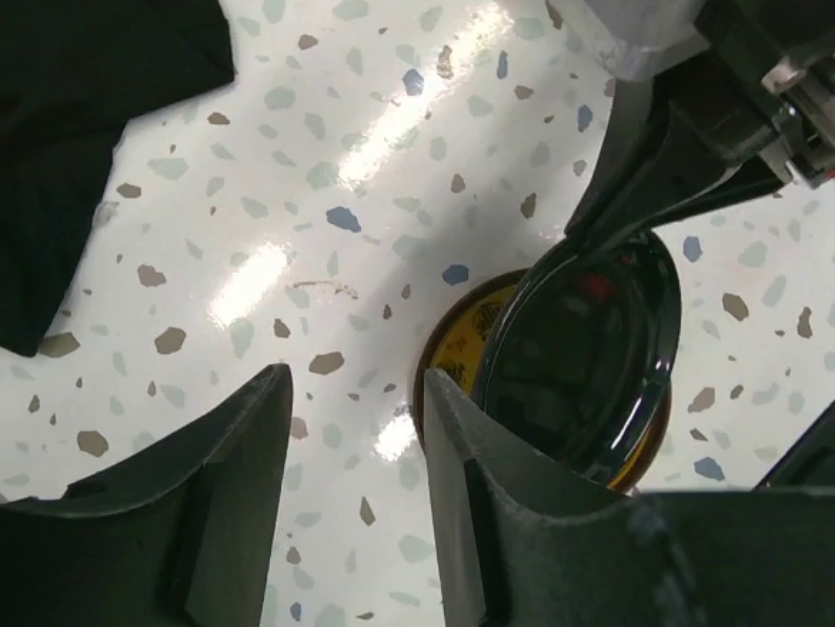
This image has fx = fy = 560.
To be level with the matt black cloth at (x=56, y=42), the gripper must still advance 20.4 centimeters.
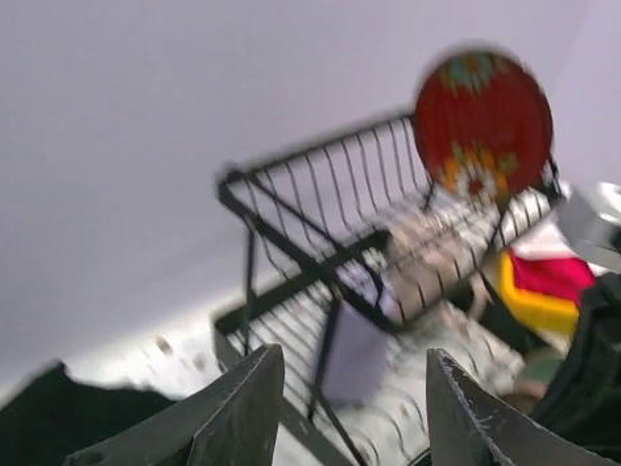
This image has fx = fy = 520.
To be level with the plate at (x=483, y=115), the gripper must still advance 36.6 centimeters.
